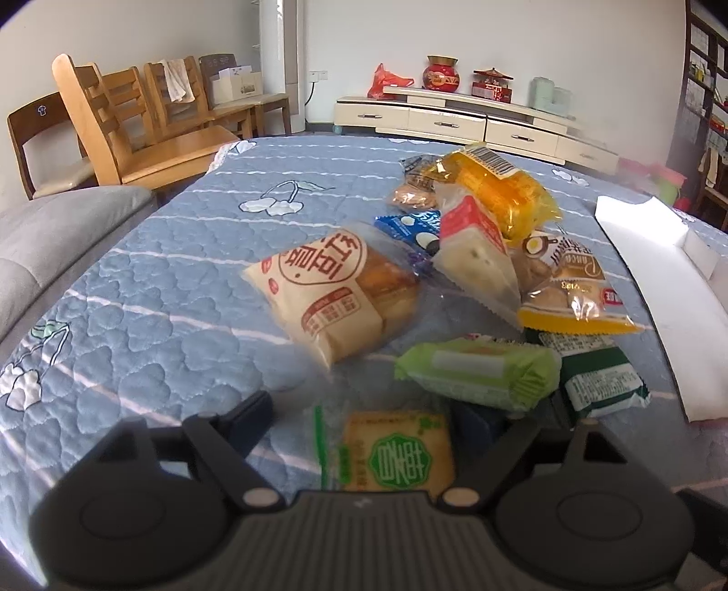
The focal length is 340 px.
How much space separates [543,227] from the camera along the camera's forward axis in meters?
0.293

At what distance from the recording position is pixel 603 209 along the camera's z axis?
12.67 inches

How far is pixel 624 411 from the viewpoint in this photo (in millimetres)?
140

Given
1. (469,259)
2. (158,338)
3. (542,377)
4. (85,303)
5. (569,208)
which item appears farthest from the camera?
(569,208)

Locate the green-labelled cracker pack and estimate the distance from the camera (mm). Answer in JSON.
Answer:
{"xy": [396, 455], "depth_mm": 120}

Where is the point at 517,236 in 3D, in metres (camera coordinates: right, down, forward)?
(0.110, -0.061, 0.219)

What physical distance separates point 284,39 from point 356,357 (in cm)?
258.8

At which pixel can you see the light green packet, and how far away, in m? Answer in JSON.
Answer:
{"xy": [477, 368], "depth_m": 0.107}

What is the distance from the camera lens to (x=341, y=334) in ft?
0.473

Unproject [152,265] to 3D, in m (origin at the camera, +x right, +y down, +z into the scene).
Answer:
(-0.168, -0.046, 0.234)

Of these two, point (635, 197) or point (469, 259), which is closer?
point (469, 259)

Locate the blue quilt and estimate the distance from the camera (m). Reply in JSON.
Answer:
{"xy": [150, 314], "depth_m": 0.193}

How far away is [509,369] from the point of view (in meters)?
0.100

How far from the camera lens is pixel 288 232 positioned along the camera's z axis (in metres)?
0.269

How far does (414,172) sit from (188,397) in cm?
25.5

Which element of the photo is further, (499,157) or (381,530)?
(499,157)

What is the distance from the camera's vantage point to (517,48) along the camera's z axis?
5.362ft

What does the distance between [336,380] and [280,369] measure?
0.028 metres

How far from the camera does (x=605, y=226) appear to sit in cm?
30.9

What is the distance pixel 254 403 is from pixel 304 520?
0.073 meters
